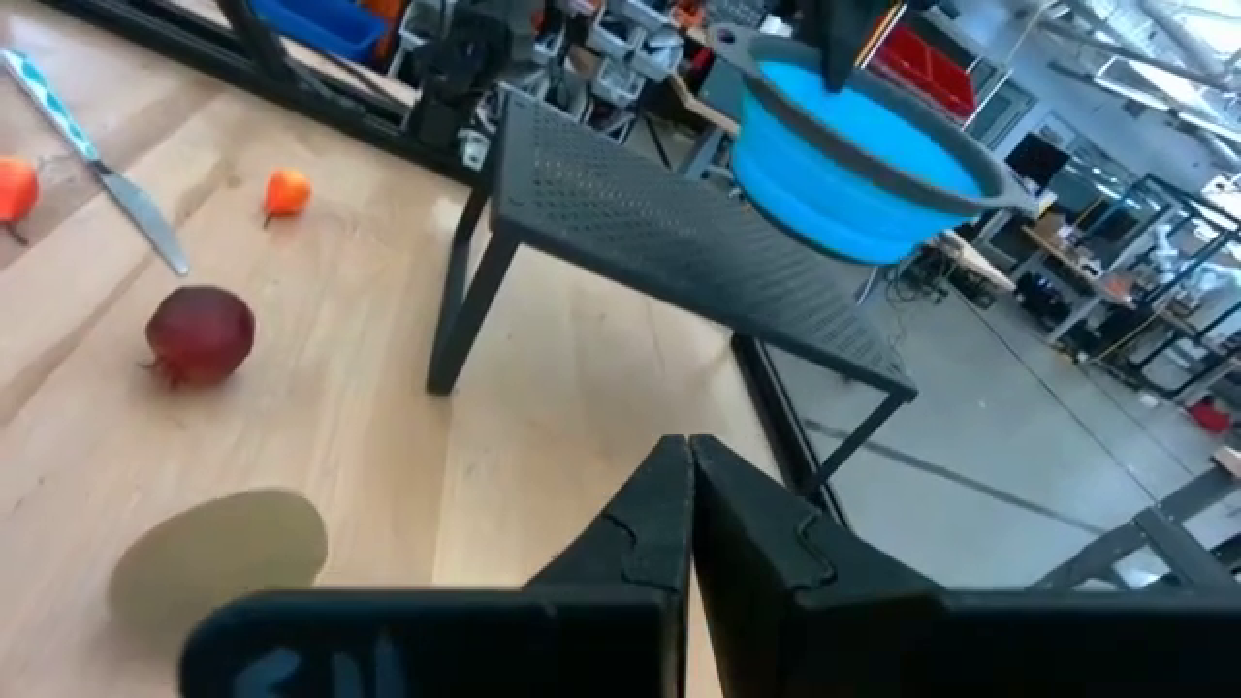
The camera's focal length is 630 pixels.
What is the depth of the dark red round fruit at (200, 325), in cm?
31.2
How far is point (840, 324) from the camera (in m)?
0.466
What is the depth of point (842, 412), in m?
2.760
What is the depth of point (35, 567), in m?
0.234
